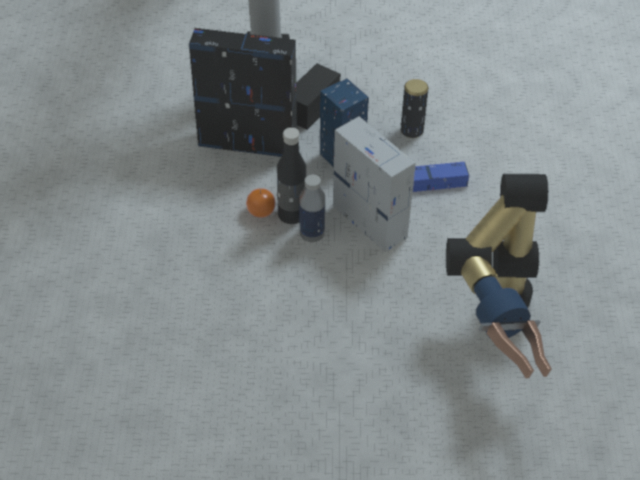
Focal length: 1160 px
Query: Which is at a greater distance from the camera, the bottle at (290, 178) or pixel (540, 365)?
Result: bottle at (290, 178)
Query: What's the distance to the box at (243, 90) from the camera position in meters? Leave out the unit.
Result: 2.39
Query: Estimate how far from the lens pixel (80, 410) is. Answer in meters. Leave out the unit.
Result: 2.09
Query: What's the depth to pixel (252, 19) in meters? Leave out the unit.
Result: 2.49
Query: please estimate depth for pixel (313, 66)
Answer in meters. Leave out the unit.
Result: 2.61
Query: Would you say pixel (572, 49) sits under 5.9 m away from the camera? Yes or no?
Result: yes
